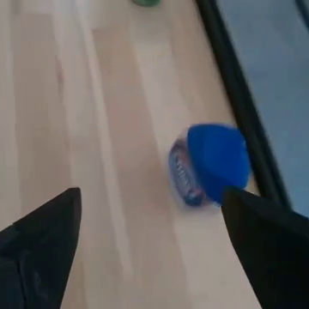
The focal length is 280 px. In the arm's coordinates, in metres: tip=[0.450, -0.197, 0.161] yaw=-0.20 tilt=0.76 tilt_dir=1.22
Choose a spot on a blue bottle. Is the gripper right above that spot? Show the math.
Blue bottle: at (212, 163)
Where the gripper would land: (117, 240)
Error right in the picture ≈ 0.064 m
Error up in the picture ≈ 0.051 m
Picture right, in the arm's axes = (cos(yaw), sin(yaw)) = (cos(-0.20), sin(-0.20)) = (0.980, -0.199)
Picture up, in the arm's axes = (-sin(yaw), cos(yaw)) = (0.199, 0.980)
Move = error right × picture right + error up × picture up = 0.064 × (0.980, -0.199) + 0.051 × (0.199, 0.980) = (0.073, 0.037) m
New position = tip + move = (0.450, -0.197) + (0.073, 0.037) = (0.523, -0.160) m
Length of the move = √(0.073² + 0.037²) = 0.082 m
Lined up (within 0.02 m)? 0.082 ≥ 0.02, so no
